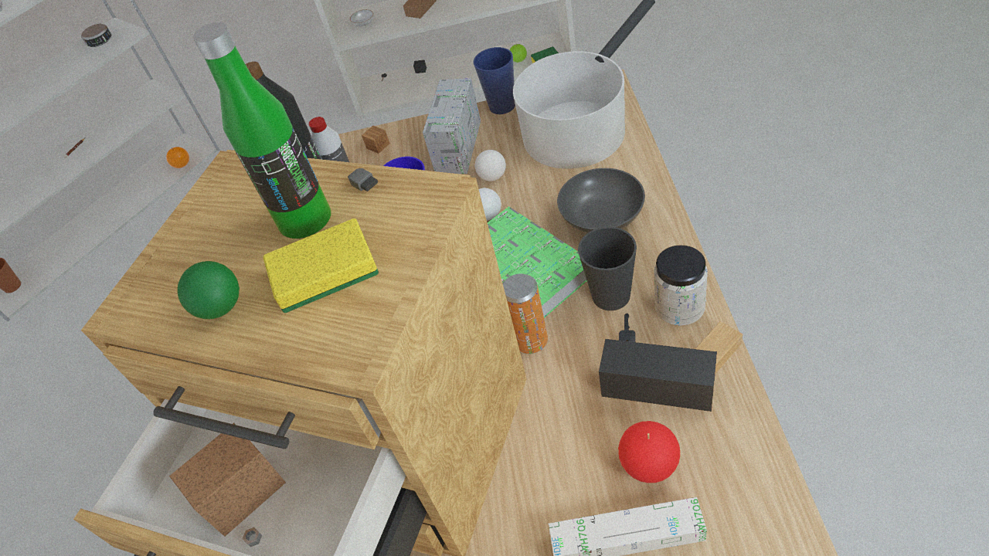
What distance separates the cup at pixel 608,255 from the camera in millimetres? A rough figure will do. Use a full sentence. In camera coordinates, the cup at pixel 608,255 has a depth of 1186 mm.
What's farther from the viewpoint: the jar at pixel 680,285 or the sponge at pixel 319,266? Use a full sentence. Of the two, the jar at pixel 680,285 and the sponge at pixel 319,266, the farther is the jar.
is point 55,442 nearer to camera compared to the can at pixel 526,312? Nope
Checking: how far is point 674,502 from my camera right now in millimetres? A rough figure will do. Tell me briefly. From the lens, point 674,502 is about 947 mm away.
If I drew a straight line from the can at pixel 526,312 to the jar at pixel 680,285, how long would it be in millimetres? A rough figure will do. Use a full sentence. The direct distance between the can at pixel 526,312 and the jar at pixel 680,285 works out to 218 mm.
